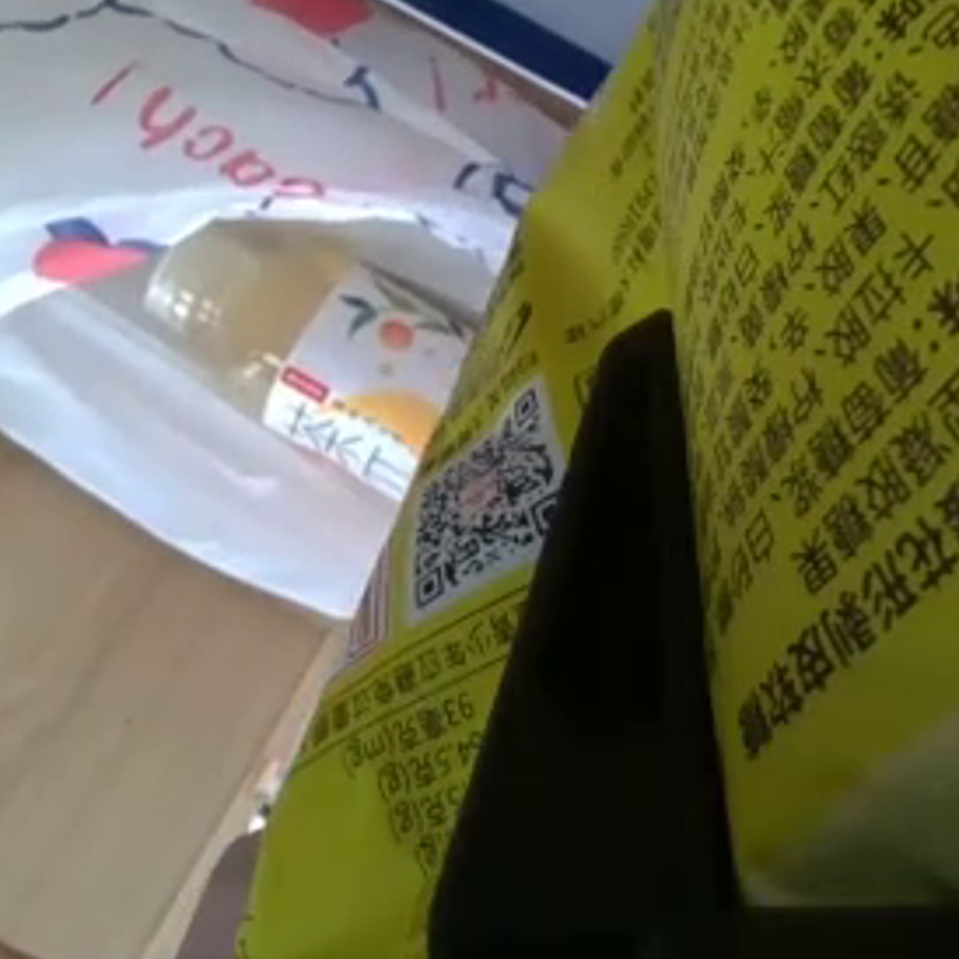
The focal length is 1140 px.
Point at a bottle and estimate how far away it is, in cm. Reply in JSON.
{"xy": [327, 344], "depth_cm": 38.4}
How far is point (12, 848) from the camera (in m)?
0.66
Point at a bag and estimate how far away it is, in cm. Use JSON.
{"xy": [103, 82], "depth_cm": 25.1}
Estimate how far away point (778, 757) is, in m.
0.07
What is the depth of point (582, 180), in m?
0.14
